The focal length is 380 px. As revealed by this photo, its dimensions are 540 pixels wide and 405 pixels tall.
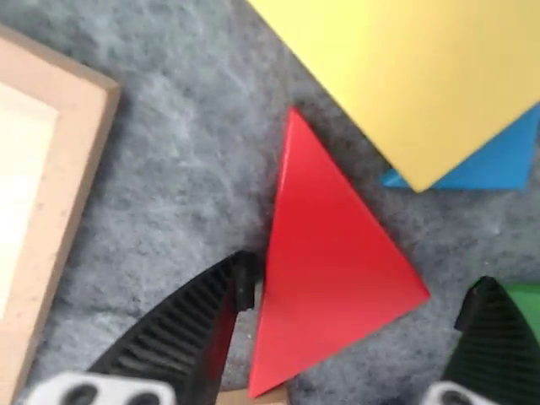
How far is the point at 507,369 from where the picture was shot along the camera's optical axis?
0.078 m

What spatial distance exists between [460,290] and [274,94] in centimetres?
8.1

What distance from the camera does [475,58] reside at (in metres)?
0.077

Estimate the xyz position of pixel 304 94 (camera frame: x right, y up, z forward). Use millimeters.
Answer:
(6, 27, 94)

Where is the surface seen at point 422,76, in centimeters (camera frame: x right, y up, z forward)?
(3.0, 2.6, 7.8)

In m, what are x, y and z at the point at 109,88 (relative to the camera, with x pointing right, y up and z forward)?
(-0.039, 0.026, 0.087)

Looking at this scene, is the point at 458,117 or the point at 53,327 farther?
the point at 53,327

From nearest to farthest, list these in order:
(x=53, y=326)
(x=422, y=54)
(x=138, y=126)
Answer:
(x=422, y=54) < (x=138, y=126) < (x=53, y=326)

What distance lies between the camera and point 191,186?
0.342 feet

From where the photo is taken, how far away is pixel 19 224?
0.352 feet

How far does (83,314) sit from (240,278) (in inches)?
2.17

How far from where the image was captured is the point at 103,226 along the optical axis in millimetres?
110

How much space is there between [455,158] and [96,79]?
82 millimetres

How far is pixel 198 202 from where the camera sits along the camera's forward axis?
0.348 feet

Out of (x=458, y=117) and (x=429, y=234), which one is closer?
(x=458, y=117)

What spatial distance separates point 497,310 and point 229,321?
0.069 metres

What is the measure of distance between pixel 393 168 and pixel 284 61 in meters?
0.038

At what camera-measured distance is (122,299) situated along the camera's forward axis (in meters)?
0.120

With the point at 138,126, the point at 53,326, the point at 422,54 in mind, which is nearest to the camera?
the point at 422,54

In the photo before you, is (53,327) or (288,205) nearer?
(288,205)

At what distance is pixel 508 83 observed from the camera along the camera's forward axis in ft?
0.255

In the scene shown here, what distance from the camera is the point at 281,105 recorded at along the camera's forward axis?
95mm

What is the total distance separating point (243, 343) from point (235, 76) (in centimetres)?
8.4
